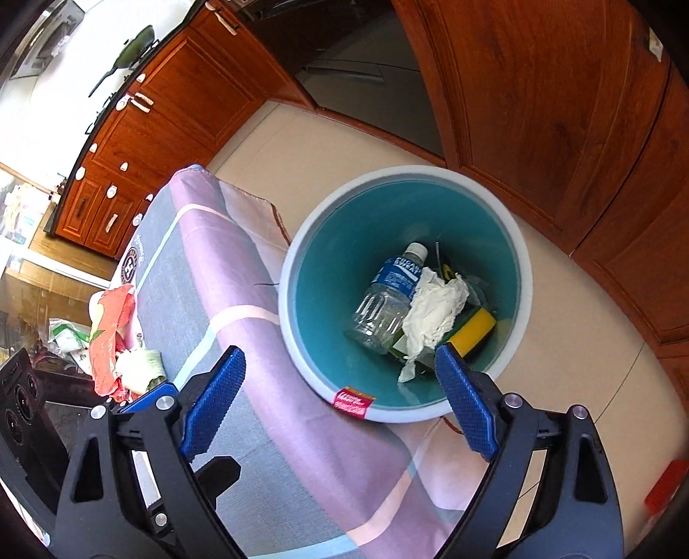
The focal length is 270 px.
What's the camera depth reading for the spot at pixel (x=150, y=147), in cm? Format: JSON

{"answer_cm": 93.6}

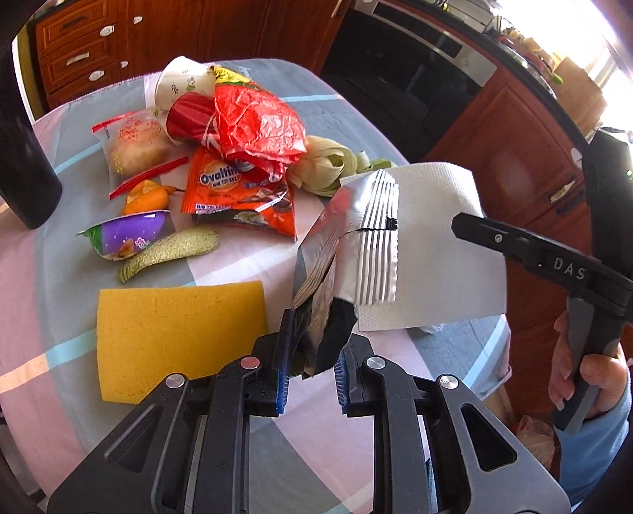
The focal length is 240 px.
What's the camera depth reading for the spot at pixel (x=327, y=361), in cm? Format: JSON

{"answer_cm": 8.2}

